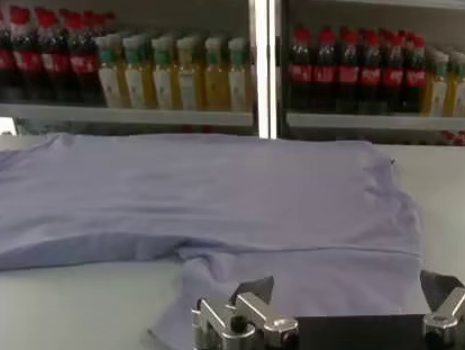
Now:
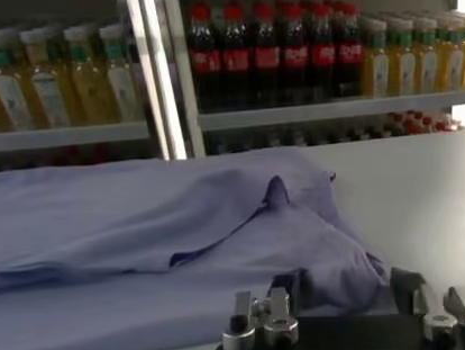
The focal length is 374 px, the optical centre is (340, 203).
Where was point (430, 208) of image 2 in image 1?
[448, 183]
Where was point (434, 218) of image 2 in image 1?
[448, 187]
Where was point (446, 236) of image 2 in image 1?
[453, 196]
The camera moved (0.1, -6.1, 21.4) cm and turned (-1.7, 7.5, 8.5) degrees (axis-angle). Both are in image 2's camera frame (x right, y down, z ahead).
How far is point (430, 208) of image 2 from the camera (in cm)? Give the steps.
Match in image 1: (448, 183)
Lens distortion: small
Corrected for the turn = (448, 183) rotated by (1.7, -7.5, -8.5) degrees = (392, 161)
Parallax in y = 161 - 208 = -47 px
Pixels from centre = 161 - 203 = -42 px
Depth = (focal length * move down - pixels from centre * move ahead) / parallax = (374 * (-6.1) - (-42) * 21.4) / (-47) = (-2281.4 - (-898.8)) / (-47) = -1382.6 / (-47) = 29.4 cm
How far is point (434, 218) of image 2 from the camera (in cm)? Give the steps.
Match in image 1: (448, 187)
Lens distortion: small
Corrected for the turn = (448, 187) rotated by (1.7, -7.5, -8.5) degrees = (393, 165)
Parallax in y = 165 - 218 = -53 px
Pixels from centre = 165 - 203 = -38 px
Depth = (focal length * move down - pixels from centre * move ahead) / parallax = (374 * (-6.1) - (-38) * 21.4) / (-53) = (-2281.4 - (-813.2)) / (-53) = -1468.2 / (-53) = 27.7 cm
